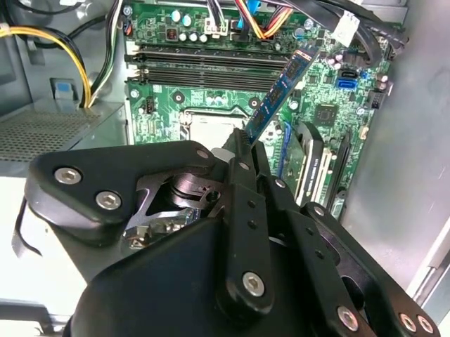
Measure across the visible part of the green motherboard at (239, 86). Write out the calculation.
Actual size ≈ 24.3 cm
Edges: (126, 52), (369, 126)
Size in the image = √((369 − 126)² + (126 − 52)²) = 254 px
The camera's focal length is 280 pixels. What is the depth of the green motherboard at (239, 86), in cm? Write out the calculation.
Distance from the camera = focal length × actual size ÷ size in the image = 280 × 24.3 ÷ 254 = 26.8 cm
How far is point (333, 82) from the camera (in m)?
0.26
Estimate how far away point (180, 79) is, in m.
0.26
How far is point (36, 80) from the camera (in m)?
0.28
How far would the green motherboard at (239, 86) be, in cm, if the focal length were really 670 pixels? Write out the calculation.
Distance from the camera = focal length × actual size ÷ size in the image = 670 × 24.3 ÷ 254 = 64.1 cm
